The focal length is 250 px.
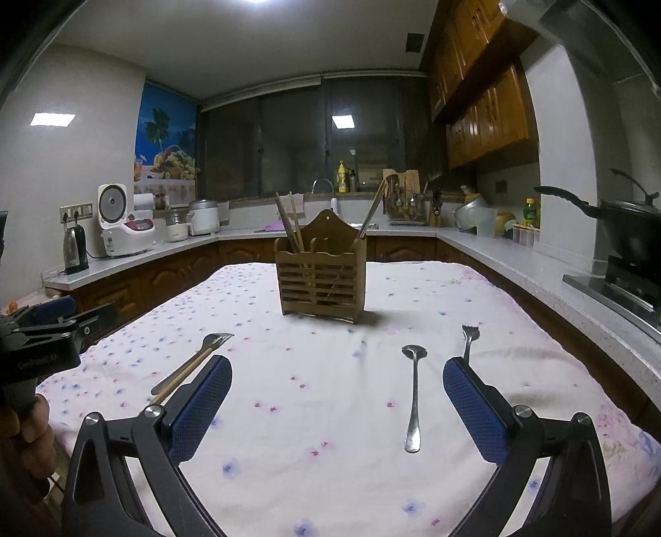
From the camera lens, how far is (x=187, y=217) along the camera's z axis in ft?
5.28

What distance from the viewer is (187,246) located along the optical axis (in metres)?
1.29

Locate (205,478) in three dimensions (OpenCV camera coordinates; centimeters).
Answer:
(-10.3, 15.4, 13.8)

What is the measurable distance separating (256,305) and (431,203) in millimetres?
1566

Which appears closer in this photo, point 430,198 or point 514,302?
point 514,302

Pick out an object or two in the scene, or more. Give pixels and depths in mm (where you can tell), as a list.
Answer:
- wooden slatted utensil holder (321, 281): 418 mm
- metal spoon (413, 393): 244 mm
- single wooden chopstick (182, 378)

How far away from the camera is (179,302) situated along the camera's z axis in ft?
1.69

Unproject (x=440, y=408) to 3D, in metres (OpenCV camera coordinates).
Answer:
(0.104, 0.124, 0.216)

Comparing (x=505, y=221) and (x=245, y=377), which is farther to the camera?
(x=505, y=221)

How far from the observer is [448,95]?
1193mm

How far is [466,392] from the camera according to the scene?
8.3cm

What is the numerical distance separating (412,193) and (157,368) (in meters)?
1.80

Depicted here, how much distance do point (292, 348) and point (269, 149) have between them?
2.26m

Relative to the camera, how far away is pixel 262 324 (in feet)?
1.38

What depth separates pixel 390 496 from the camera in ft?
0.43

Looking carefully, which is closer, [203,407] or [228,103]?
[203,407]

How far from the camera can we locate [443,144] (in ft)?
5.91

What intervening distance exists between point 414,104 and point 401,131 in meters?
0.31
